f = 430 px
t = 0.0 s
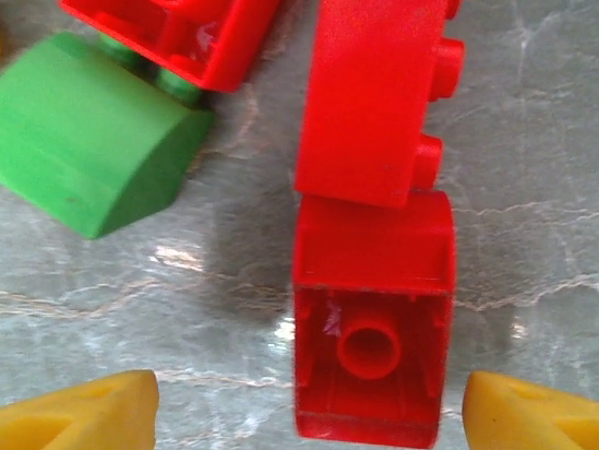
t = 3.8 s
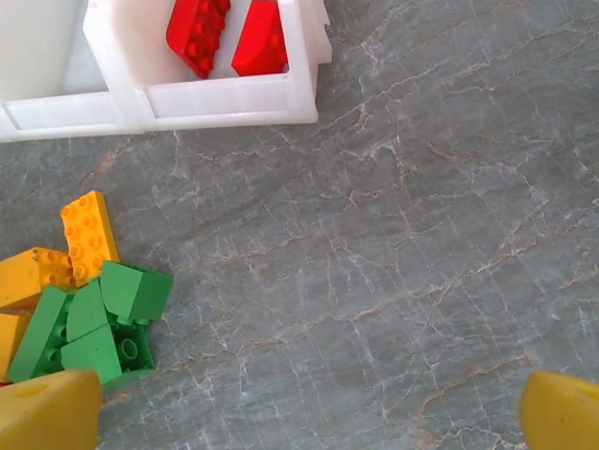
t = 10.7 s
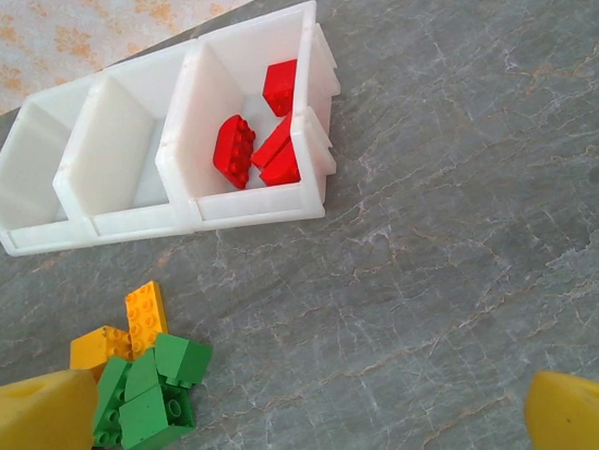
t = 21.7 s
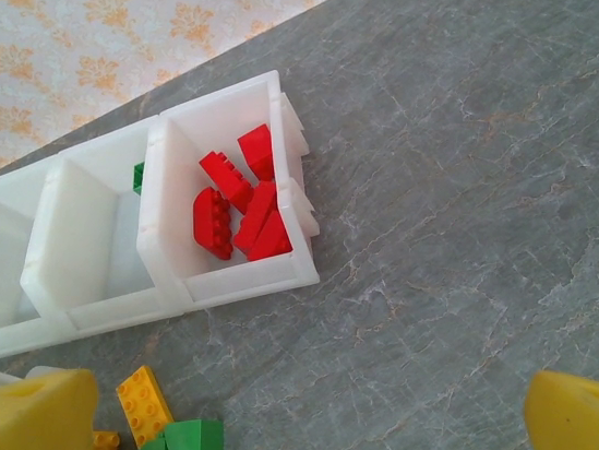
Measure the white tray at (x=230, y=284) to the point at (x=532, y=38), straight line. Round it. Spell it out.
thirty-five centimetres

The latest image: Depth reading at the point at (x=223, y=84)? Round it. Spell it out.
fifty-two centimetres

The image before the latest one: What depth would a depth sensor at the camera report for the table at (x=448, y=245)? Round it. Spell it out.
thirty centimetres

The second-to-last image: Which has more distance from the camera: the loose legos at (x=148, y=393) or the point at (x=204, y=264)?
the point at (x=204, y=264)

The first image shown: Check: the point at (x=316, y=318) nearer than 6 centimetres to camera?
no

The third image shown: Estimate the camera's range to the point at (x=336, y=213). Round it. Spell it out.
thirty-five centimetres

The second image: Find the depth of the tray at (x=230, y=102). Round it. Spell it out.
twenty-five centimetres

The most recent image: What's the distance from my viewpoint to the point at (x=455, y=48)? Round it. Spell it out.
forty-one centimetres

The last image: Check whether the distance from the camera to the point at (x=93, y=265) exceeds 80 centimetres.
no

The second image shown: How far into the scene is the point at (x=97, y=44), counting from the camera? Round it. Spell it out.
twenty-five centimetres

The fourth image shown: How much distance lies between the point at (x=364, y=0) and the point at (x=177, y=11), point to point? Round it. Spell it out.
twenty-three centimetres

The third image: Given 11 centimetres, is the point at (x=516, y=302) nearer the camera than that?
no

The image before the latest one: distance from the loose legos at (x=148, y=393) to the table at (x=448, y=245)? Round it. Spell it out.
twenty-four centimetres

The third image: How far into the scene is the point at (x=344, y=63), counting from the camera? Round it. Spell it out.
forty-three centimetres

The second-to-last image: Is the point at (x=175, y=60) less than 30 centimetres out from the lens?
no

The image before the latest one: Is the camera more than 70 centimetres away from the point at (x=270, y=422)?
no

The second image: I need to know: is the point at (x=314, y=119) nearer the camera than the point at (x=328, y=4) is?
yes

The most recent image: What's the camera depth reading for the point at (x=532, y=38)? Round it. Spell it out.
thirty-eight centimetres

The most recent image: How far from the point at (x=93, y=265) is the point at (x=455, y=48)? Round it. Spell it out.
forty-two centimetres

